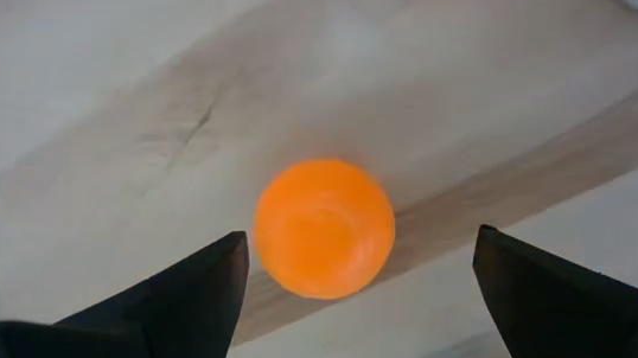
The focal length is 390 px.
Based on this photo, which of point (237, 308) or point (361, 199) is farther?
point (361, 199)

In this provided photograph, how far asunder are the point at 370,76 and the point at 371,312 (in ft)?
0.348

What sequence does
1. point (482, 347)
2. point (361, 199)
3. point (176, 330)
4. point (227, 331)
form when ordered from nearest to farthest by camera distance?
point (176, 330)
point (227, 331)
point (361, 199)
point (482, 347)

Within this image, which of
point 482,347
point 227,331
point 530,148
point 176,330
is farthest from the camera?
point 482,347

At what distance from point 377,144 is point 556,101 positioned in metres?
0.071

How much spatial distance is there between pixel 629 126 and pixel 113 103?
213mm

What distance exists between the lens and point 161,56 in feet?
0.528

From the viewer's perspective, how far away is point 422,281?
172 mm

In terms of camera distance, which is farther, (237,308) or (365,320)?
(365,320)

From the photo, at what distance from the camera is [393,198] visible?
165 mm

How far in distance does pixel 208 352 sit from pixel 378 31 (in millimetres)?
126

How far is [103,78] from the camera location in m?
0.166

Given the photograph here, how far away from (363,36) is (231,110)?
62 millimetres

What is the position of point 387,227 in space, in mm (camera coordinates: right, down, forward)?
(23, 16, 130)

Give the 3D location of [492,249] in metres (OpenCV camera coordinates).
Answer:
(0.043, 0.018, 0.095)

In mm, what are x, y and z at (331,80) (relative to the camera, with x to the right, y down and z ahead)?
(5, -40, 156)

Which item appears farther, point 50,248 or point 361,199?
point 50,248

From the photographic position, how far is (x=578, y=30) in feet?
0.465

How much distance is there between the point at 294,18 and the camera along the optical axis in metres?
0.152

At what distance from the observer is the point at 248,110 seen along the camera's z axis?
162mm

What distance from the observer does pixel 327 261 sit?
5.02 inches

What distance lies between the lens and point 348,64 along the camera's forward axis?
6.05 inches

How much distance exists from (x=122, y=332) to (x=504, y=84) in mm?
150
